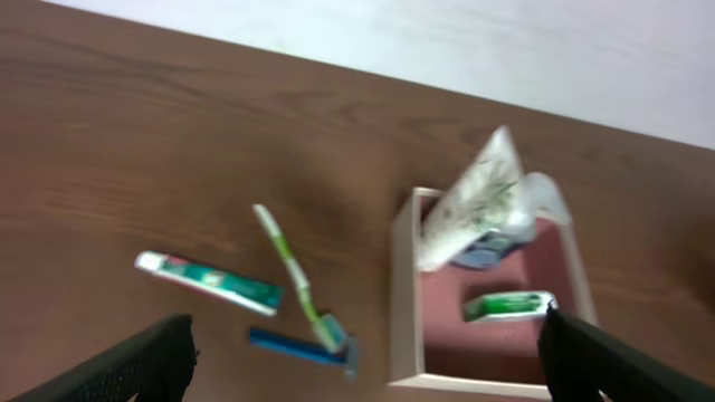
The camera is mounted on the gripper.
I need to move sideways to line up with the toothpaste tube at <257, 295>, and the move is 108mm to the left.
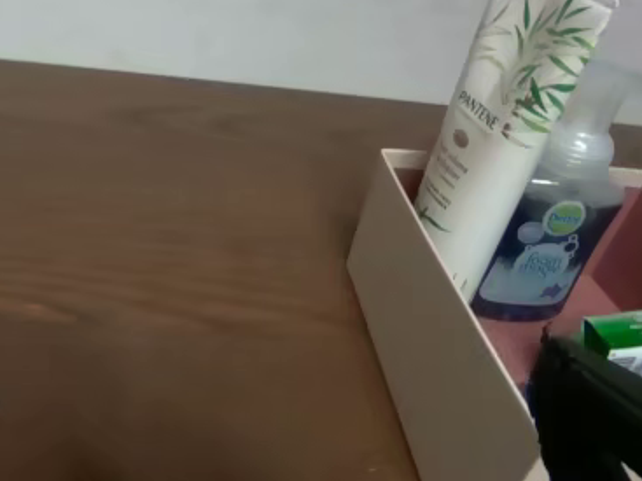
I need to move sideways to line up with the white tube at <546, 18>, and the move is 130mm to the right.
